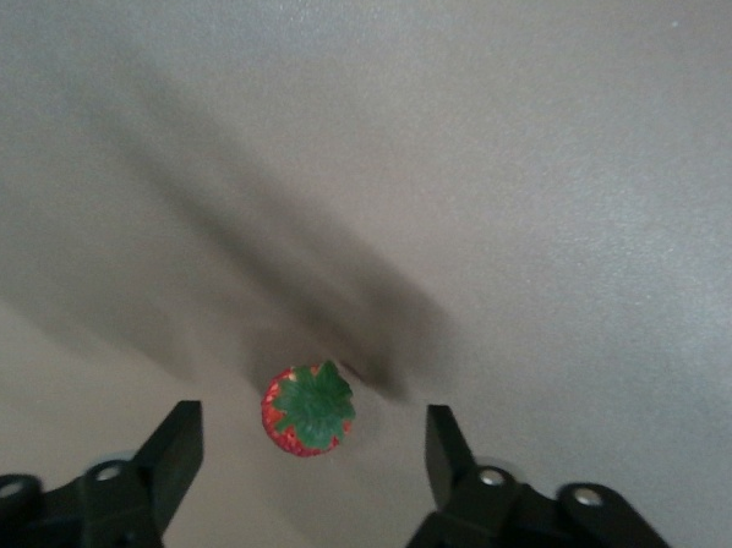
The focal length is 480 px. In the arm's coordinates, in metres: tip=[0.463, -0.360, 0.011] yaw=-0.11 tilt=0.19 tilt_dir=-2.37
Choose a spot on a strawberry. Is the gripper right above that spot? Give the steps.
Strawberry: pixel (309, 414)
Where the gripper would land: (314, 438)
Gap right in the image: about -0.001 m
Gap up in the image: about 0.011 m
Image right, in the arm's axes = (cos(yaw), sin(yaw)) = (cos(-0.11), sin(-0.11)) = (0.994, -0.110)
Image up, in the arm's axes = (-sin(yaw), cos(yaw)) = (0.110, 0.994)
Move = gap right * image right + gap up * image up = -0.001 * (0.994, -0.110) + 0.011 * (0.110, 0.994) = (0.000, 0.011) m
Goal = tip + move = (0.463, -0.360) + (0.000, 0.011) = (0.463, -0.349) m
Length of the move = sqrt(0.000^2 + 0.011^2) = 0.011 m
Lined up (within 0.02 m)? 0.011 < 0.02, so yes
